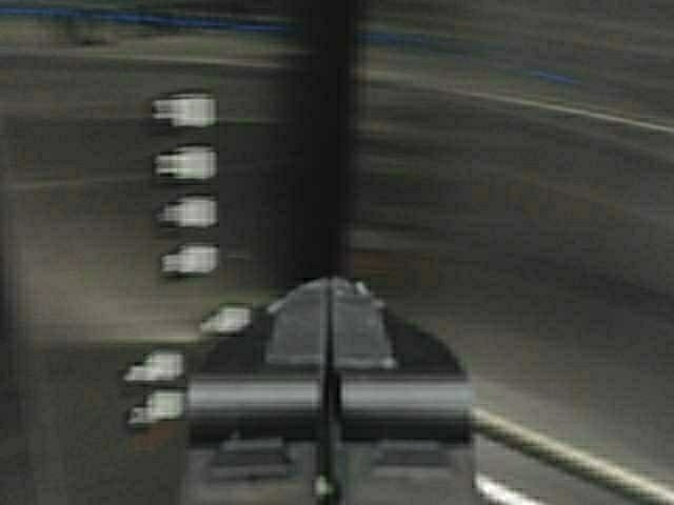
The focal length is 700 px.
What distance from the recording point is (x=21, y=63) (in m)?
0.32

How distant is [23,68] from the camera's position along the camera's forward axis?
1.051 ft
